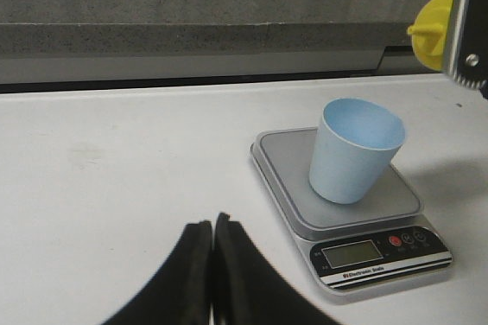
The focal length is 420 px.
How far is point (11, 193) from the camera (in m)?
0.429
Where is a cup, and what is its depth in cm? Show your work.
Pixel: (360, 136)
Edge pixels: (338, 202), (371, 102)
Size in pixels = sqrt((371 - 338)^2 + (202 - 102)^2) = 105 px
Actual size ≈ 10.1 cm
Distance from the camera = focal length * actual size / size in pixels = 420 * 10.1 / 105 = 40.4 cm
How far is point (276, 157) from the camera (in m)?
0.459
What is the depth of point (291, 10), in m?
0.620
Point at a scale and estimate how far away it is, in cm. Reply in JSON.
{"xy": [376, 242], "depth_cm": 40.4}
